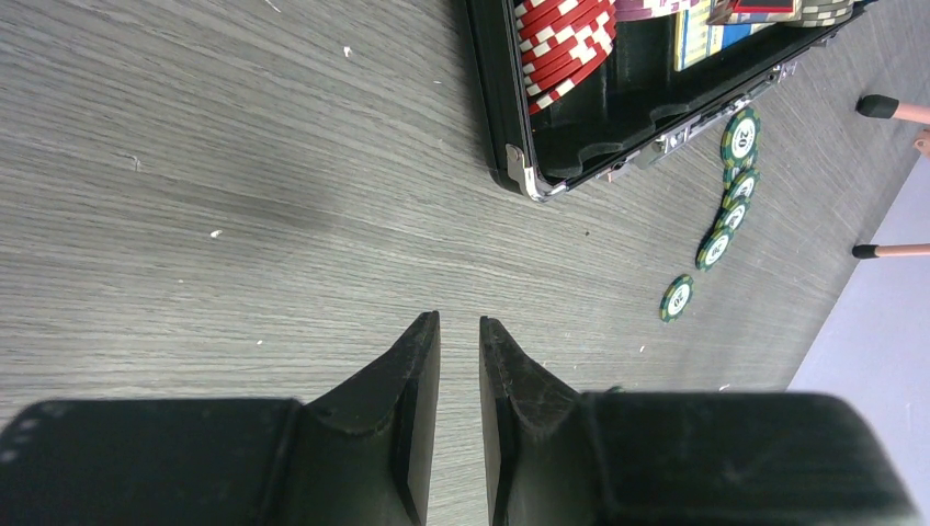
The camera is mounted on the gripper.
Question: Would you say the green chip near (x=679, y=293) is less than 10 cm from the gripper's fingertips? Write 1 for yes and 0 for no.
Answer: 0

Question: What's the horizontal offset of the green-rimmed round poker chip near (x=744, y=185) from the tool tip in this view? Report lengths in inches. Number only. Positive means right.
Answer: 8.3

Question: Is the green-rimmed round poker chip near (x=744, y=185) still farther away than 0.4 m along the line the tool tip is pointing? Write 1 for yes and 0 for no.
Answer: 0

